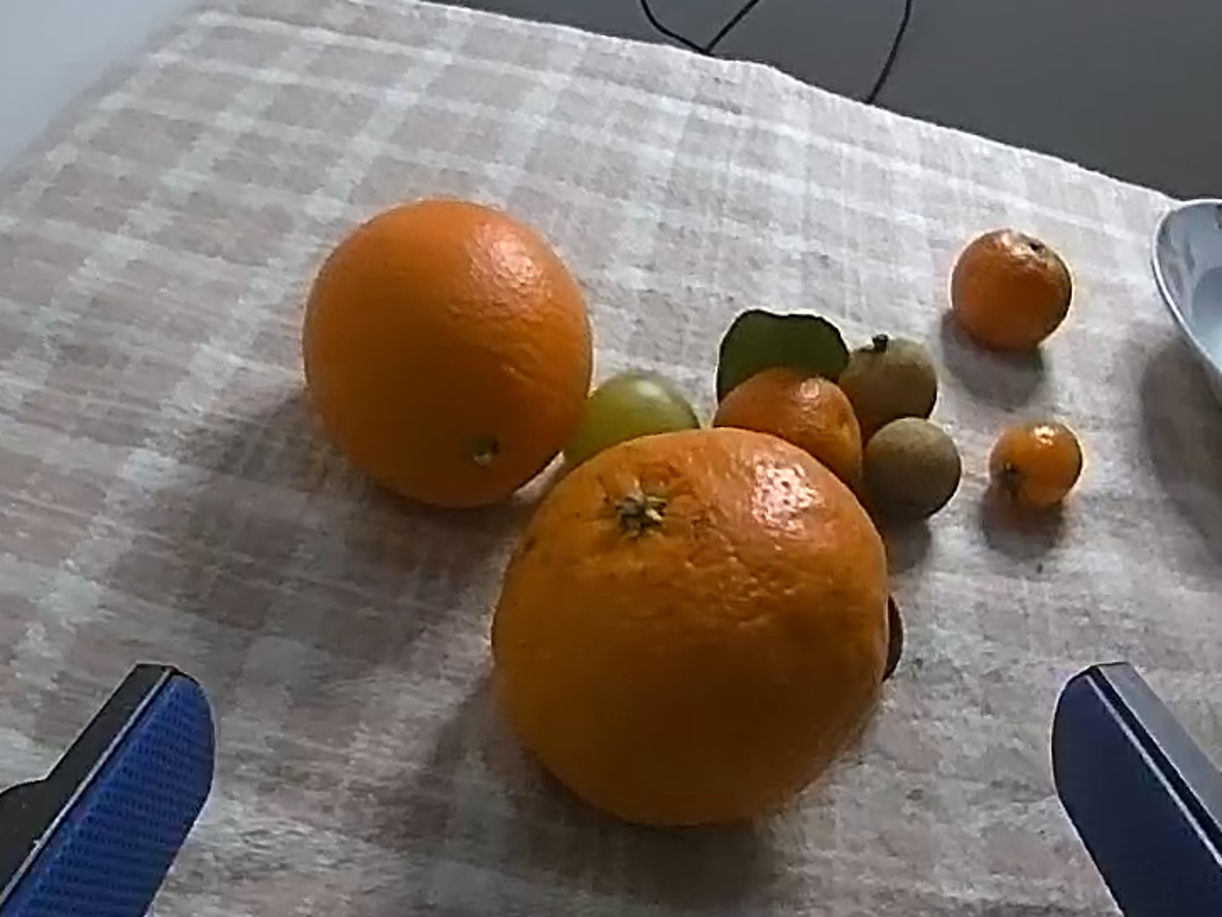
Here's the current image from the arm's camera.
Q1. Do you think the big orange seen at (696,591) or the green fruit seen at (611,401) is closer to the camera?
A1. the big orange

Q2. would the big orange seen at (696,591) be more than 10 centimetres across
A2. no

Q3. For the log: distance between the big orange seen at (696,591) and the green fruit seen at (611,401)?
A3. around 9 centimetres

